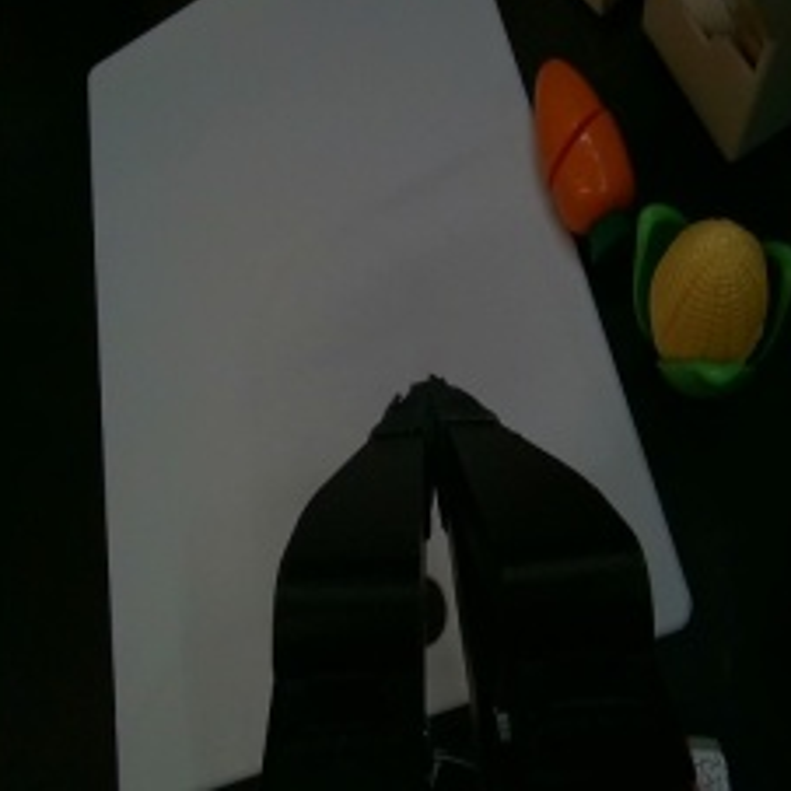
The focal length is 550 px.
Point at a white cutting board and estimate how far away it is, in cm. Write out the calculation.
Pixel: (320, 197)
Edge pixels: (104, 401), (573, 248)
Span in pixels = sqrt((573 - 104)**2 + (401 - 248)**2) = 493 px
Real span ~ 27.6 cm
Depth = focal length * real span / span in pixels = 550 * 27.6 / 493 = 30.8 cm
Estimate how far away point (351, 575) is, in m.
0.074
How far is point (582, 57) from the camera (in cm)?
29.9
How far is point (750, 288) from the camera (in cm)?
18.5
